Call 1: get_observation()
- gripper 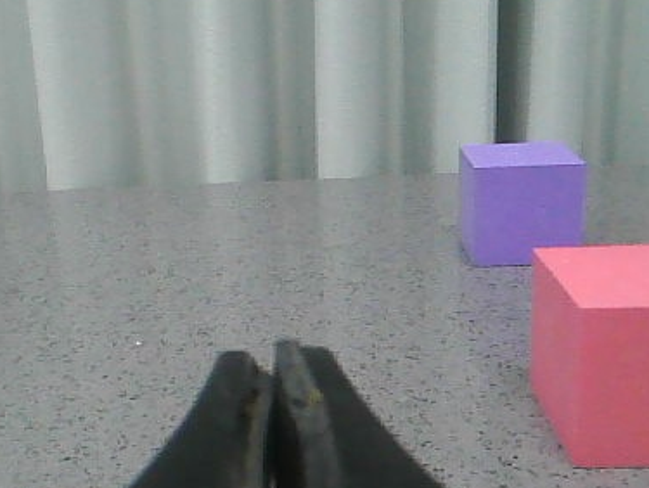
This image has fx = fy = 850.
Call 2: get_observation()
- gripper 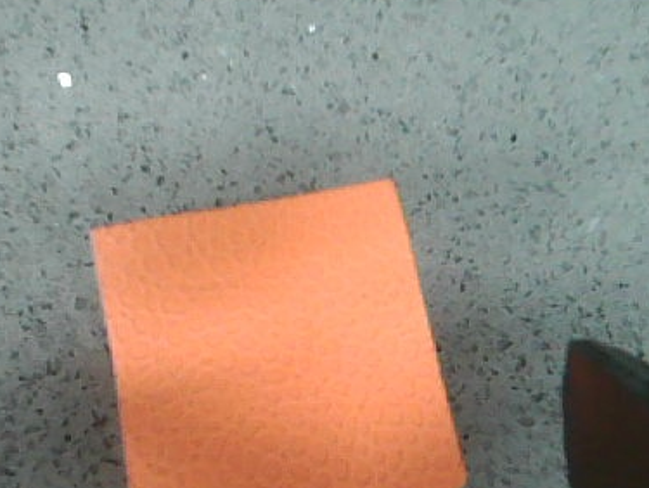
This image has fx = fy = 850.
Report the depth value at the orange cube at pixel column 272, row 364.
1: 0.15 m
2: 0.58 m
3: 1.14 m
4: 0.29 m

1

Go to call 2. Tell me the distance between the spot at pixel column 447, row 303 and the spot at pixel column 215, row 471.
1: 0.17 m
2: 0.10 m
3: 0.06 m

2

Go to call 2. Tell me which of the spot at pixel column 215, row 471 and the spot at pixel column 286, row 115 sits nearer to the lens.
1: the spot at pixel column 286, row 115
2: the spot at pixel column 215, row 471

2

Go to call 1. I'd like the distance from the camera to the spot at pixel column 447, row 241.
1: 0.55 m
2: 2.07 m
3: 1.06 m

1

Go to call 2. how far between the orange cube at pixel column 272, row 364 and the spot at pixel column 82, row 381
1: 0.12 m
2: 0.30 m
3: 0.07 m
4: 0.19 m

3

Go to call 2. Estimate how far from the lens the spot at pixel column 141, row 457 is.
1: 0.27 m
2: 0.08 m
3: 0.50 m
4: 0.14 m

4

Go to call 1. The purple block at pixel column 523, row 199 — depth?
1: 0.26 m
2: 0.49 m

2

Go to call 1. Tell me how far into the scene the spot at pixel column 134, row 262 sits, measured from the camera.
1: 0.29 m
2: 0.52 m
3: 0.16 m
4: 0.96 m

2

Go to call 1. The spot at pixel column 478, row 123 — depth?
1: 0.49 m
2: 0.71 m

2

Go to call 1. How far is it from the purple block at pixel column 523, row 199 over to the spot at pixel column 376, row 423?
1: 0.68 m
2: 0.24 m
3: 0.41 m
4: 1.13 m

3

